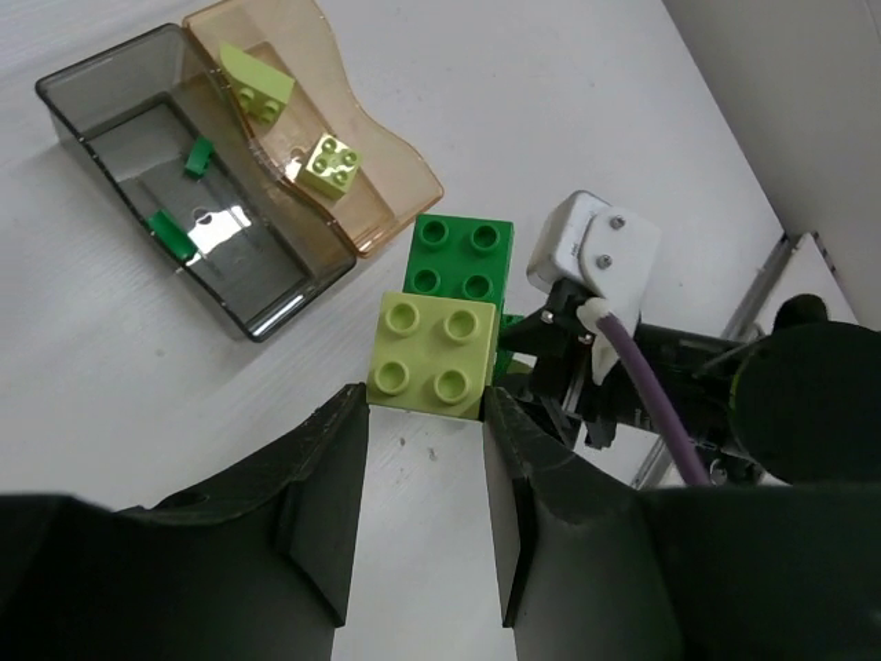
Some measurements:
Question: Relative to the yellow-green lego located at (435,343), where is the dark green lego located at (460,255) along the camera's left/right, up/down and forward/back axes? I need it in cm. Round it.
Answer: 1 centimeter to the right; 3 centimeters up; 2 centimeters forward

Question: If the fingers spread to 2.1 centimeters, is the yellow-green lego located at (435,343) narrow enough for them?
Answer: no

